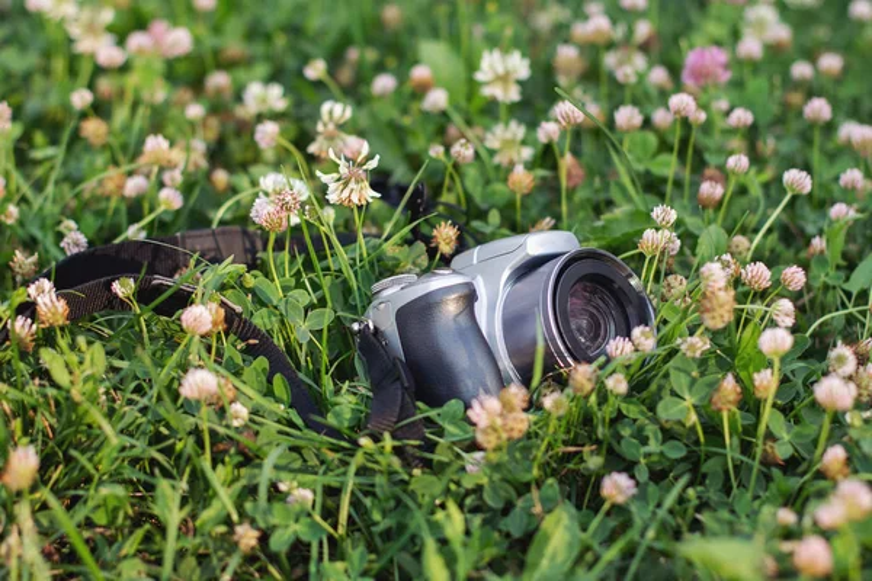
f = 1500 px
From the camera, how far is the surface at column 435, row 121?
~921 millimeters.

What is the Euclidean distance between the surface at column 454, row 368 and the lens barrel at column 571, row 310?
~64 millimeters.

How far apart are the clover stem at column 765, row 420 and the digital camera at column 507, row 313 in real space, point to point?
~118 millimeters.

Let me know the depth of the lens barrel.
~674 millimeters.

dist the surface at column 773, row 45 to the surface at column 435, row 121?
~258 millimeters.

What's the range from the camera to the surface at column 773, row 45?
~1019 millimeters.

